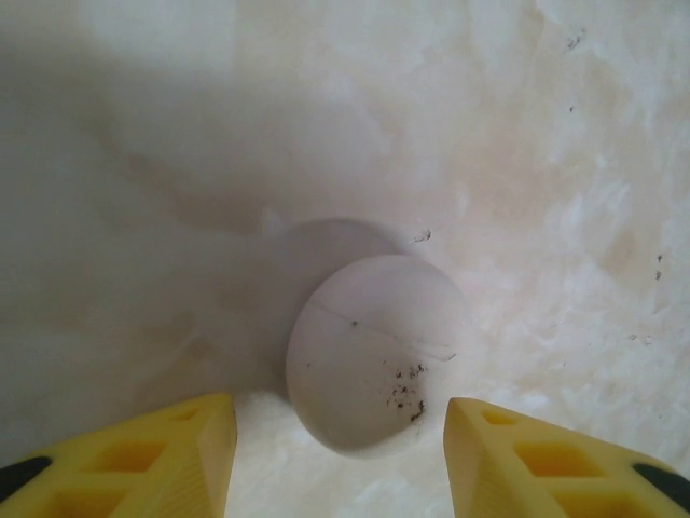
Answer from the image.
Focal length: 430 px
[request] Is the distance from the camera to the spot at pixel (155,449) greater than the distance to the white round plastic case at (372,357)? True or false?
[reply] False
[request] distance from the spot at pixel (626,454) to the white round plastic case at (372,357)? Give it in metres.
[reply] 0.045 m or so.
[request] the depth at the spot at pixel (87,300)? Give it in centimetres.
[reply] Approximately 7.9 cm.
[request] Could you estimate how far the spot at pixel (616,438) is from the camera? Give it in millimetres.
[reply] The depth is 198 mm.
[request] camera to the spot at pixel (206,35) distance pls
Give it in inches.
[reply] Looks like 3.2 in.
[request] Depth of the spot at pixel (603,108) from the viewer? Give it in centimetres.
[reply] I'd estimate 14.8 cm.
